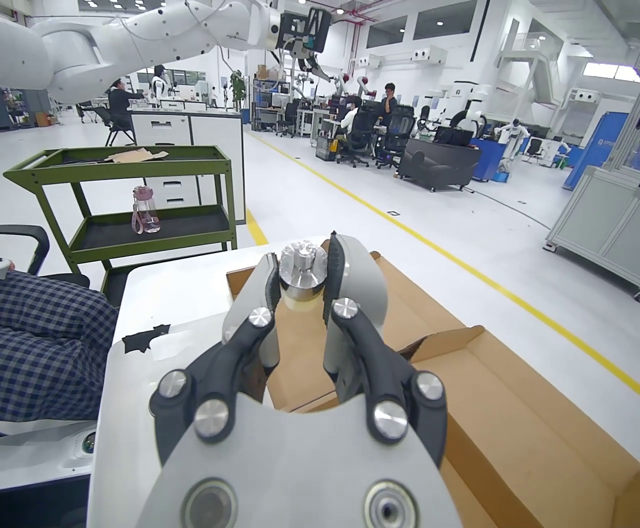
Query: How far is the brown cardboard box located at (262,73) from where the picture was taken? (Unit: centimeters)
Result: ~576.2 cm.
